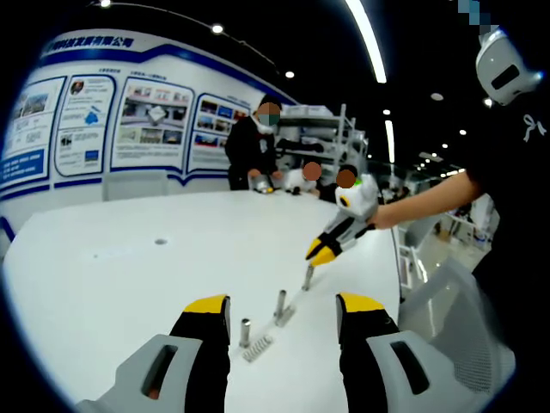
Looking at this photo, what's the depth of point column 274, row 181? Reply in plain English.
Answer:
Looks like 1.74 meters.
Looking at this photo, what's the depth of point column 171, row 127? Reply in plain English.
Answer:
About 1.72 meters.
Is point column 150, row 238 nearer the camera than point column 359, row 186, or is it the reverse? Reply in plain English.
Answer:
That's point column 359, row 186.
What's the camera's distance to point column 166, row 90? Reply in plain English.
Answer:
1.46 meters, roughly.
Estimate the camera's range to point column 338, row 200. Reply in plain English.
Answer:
About 0.36 meters.
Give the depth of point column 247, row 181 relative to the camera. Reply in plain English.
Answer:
Approximately 1.58 meters.
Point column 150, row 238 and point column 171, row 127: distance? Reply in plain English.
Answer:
Estimated: 1.89 meters.
